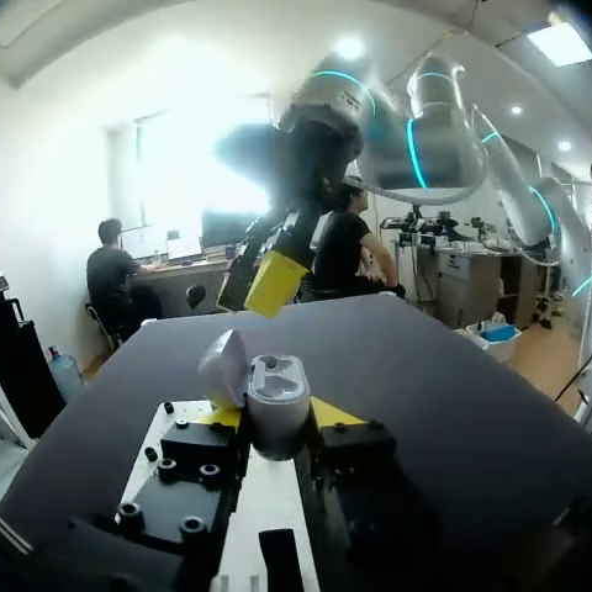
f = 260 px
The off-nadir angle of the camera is 75°.
